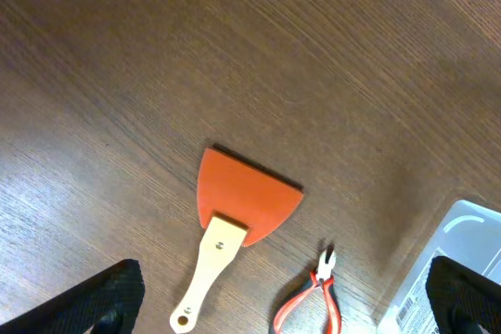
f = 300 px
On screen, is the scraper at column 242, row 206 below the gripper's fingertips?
no

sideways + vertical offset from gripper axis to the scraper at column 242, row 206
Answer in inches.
left by 1.6 in, down by 3.2 in

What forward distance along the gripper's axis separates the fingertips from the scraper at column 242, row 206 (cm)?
approx. 16.2 cm

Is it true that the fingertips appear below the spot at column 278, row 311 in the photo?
no

